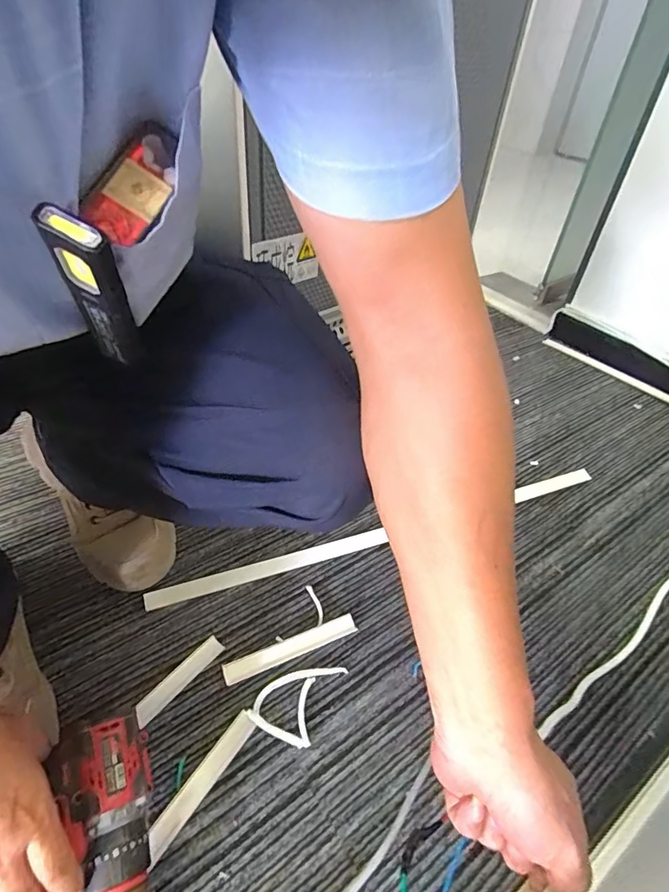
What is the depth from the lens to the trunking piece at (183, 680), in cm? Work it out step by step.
Edges: (137, 719), (218, 640)
True span parallel to the image plane ~ 11.6 cm
Span in the image = sqrt((218 - 137)**2 + (719 - 640)**2) = 113 px
Focal length ~ 470 px
Depth = focal length * true span / span in the image = 470 * 11.6 / 113 = 48.2 cm
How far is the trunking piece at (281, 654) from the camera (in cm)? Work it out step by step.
Edges: (223, 677), (353, 621)
True span parallel to the image plane ~ 15.3 cm
Span in the image = sqrt((353 - 223)**2 + (677 - 621)**2) = 142 px
Depth = focal length * true span / span in the image = 470 * 15.3 / 142 = 50.6 cm
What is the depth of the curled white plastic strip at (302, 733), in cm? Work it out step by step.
Edges: (340, 667), (297, 749)
True span parallel to the image plane ~ 9.4 cm
Span in the image = sqrt((340 - 297)**2 + (749 - 667)**2) = 93 px
Depth = focal length * true span / span in the image = 470 * 9.4 / 93 = 47.5 cm
